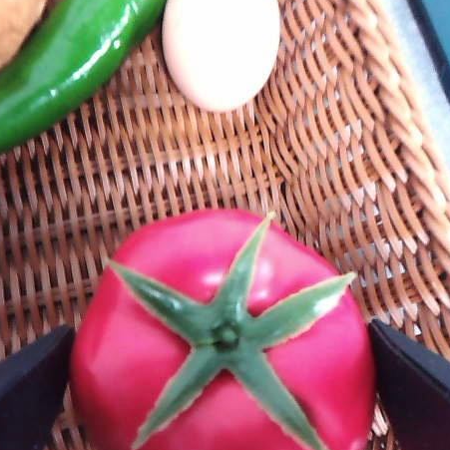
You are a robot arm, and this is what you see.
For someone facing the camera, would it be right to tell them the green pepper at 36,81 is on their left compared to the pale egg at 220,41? no
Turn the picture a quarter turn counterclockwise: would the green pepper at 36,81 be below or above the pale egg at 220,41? below
